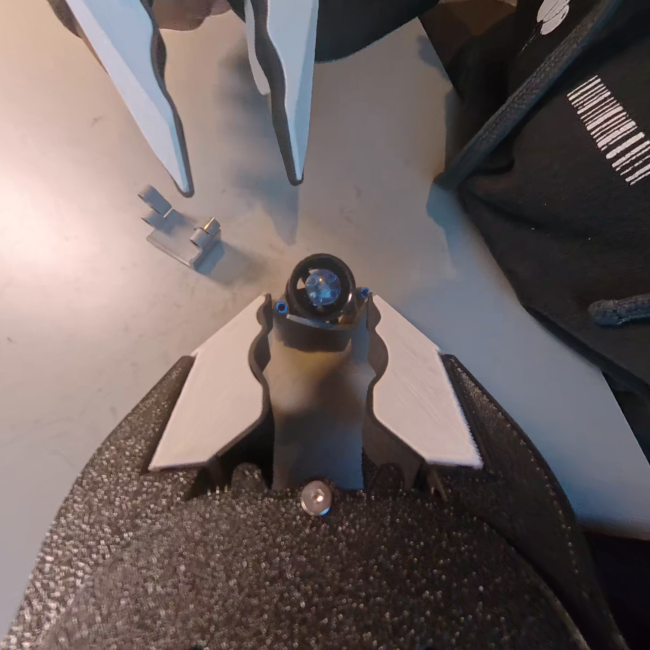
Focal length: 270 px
When you look at this photo, can you tell me which of the two, the surface at 285,160 or the surface at 117,94, is positioned farther away from the camera that took it?
(A) the surface at 117,94
(B) the surface at 285,160
A
Along the viewing direction, how far away is the surface at 607,564?
(A) 0.087 meters
(B) 0.122 meters
(C) 0.062 meters
B
Quick one: depth of the surface at 87,271?
(A) 0.100 meters
(B) 0.222 meters
(C) 0.149 meters
(D) 0.331 meters
C
Can you tell how far the surface at 539,233 is from the camera?
(A) 0.137 meters
(B) 0.066 meters
(C) 0.285 meters
(D) 0.592 meters
A
